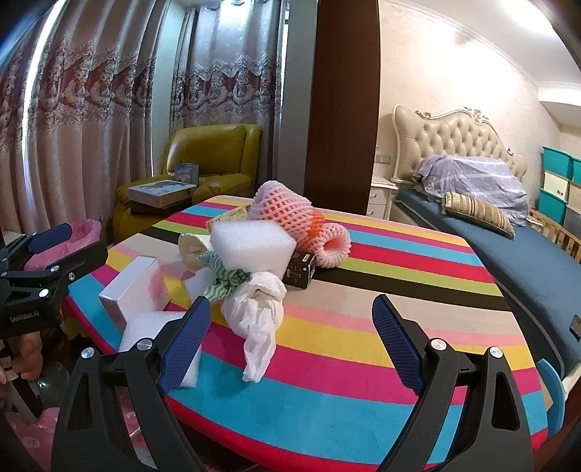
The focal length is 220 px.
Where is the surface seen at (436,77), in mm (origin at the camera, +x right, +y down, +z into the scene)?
(1446, -1635, 1448)

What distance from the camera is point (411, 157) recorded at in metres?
1.75

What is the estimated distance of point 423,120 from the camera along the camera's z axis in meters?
1.62

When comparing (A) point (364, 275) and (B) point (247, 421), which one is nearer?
(B) point (247, 421)

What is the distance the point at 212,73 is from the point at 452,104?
7.775ft

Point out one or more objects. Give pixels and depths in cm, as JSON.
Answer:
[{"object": "striped worktop", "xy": [363, 362], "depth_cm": 20.3}]

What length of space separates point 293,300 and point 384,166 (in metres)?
1.99

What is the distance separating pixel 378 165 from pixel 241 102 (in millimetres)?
1376

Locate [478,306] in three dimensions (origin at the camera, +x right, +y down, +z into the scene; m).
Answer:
(0.307, 0.111, 0.262)

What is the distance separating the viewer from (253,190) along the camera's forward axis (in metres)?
1.77

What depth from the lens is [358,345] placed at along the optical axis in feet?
0.74

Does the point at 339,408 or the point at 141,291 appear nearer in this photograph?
the point at 339,408

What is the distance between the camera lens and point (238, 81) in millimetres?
1592

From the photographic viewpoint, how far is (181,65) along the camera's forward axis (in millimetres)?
1458

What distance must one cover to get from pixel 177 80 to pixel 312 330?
2.34 m

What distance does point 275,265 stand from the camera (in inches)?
9.49

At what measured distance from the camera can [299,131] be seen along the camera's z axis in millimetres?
1554

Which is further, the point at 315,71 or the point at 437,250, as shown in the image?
the point at 315,71
